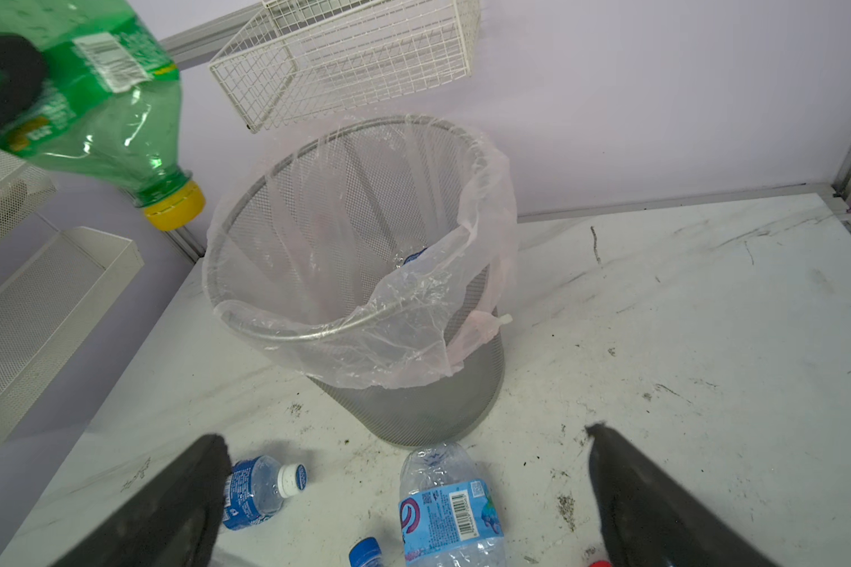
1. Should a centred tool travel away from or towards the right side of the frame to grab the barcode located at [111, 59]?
Away from
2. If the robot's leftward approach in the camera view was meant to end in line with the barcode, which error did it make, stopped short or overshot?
Stopped short
